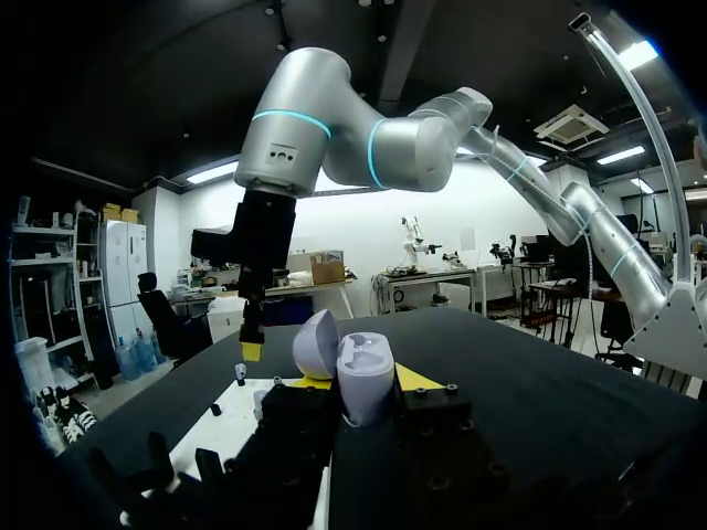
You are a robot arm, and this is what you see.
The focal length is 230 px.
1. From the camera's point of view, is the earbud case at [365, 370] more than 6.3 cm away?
Yes.
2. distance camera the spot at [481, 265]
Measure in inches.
I'd say 105.6 in.
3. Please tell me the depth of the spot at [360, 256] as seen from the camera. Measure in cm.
I'd say 304.8 cm.
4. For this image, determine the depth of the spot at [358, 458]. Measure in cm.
Roughly 15.4 cm from the viewpoint.
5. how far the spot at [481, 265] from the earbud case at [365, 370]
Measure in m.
Just about 2.943 m.
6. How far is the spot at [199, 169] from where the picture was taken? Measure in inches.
Close to 94.6 in.
